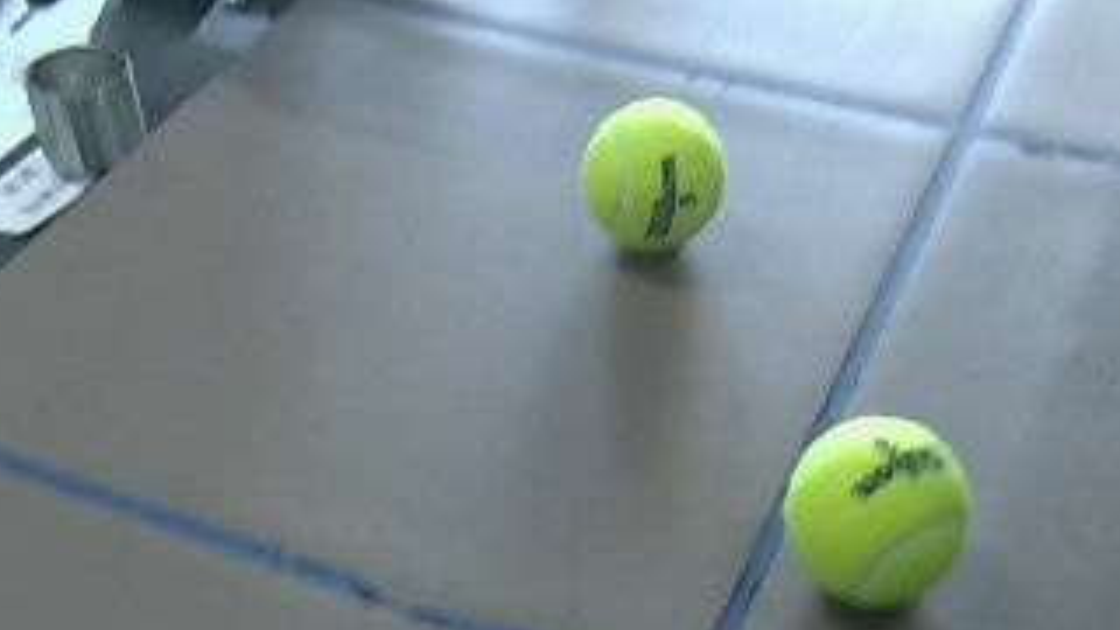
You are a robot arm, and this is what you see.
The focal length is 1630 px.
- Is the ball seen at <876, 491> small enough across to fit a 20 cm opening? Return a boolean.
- True
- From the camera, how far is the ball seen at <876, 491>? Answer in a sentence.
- The estimated depth of the ball seen at <876, 491> from the camera is 58.3 cm.
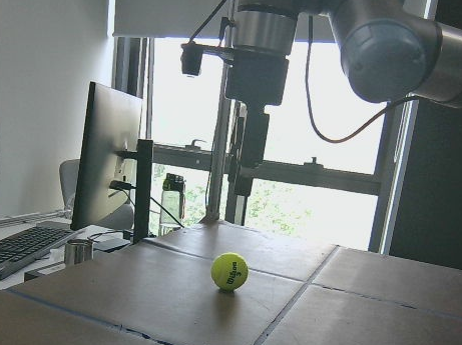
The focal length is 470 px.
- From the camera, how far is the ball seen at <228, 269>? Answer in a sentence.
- The estimated depth of the ball seen at <228, 269> from the camera is 82.0 cm.
